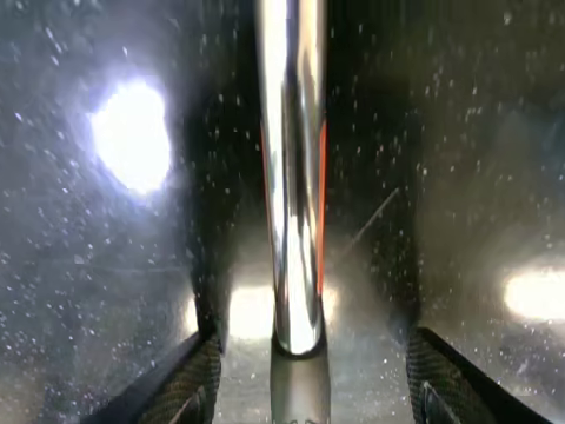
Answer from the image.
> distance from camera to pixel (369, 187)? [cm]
Roughly 7.7 centimetres.
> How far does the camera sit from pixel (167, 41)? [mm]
Around 64 millimetres.
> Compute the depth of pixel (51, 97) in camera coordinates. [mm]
About 70 millimetres from the camera.
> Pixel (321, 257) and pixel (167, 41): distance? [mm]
It comes to 48 millimetres.
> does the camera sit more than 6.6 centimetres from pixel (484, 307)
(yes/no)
Yes
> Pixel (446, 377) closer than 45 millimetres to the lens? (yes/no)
No
